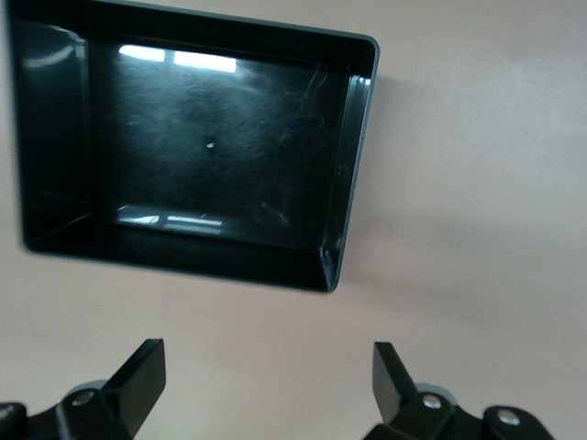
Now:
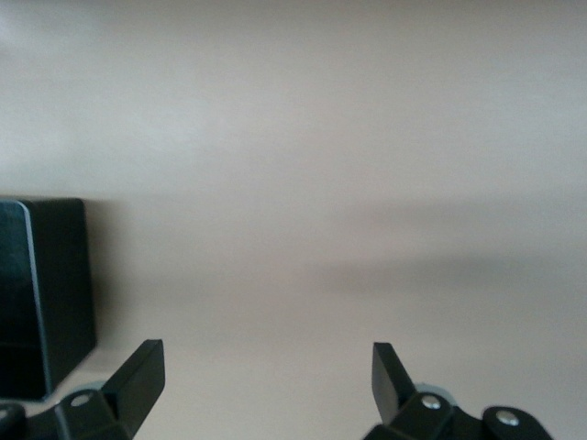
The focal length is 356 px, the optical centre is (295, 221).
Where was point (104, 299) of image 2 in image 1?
out of view
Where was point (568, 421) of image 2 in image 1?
[319, 353]
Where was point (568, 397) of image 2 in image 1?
[324, 331]
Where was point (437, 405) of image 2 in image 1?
on the gripper
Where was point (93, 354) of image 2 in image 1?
out of view
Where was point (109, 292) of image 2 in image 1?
out of view
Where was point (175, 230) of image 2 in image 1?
out of view
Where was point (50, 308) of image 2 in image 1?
out of view
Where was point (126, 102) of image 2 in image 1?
out of view
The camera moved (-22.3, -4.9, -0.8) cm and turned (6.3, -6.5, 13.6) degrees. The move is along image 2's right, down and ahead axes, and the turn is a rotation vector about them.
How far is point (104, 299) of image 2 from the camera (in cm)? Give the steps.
Match in image 1: out of view, so can't triangulate
Estimated depth ≈ 49.3 cm
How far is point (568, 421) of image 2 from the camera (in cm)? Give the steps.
Match in image 1: (319, 353)
Lens distortion: small
Without the rotation = (319, 353) rotated by (-6.3, 6.5, -13.6) degrees = (399, 387)
Shift in x = 399 - 568 = -169 px
Pixels from centre = 399 - 295 = 104 px
Depth = (focal length * move right - pixels from centre * move ahead) / shift = (356 * (-22.3) - 104 * (-0.8)) / (-169) = (-7938.8 - (-83.2)) / (-169) = -7855.6 / (-169) = 46.5 cm
